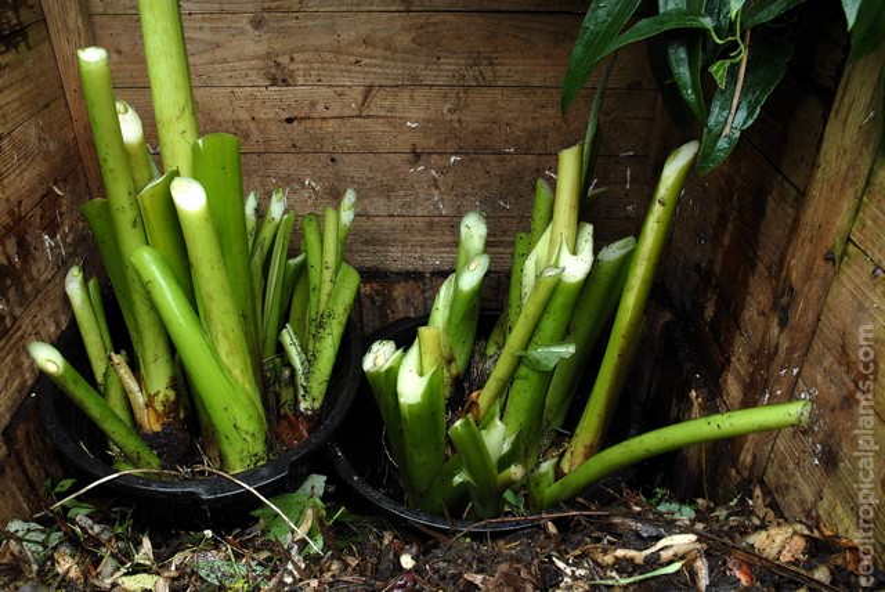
**Work out how far the green stem @ 127,235 is from the camera's viewpoint. Report lengths in cm. Format: JSON**
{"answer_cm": 131}

**Work out how far the black plastic pot @ 194,491 is from the camera's viewpoint. Report lengths in cm. Format: JSON**
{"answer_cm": 125}

**Work out how far the dark green glossy leaf @ 747,101 is from the camera's viewpoint. Report lengths in cm. Format: JSON**
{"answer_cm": 113}

**Work out how far the wooden plank @ 371,50 is from the camera's viewpoint. Report lengths in cm. Format: JSON**
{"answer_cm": 152}

**Work out how far the colocasia plant @ 537,360 is from the camera's viewpoint. Report lengths in cm. Format: JSON**
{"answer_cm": 128}

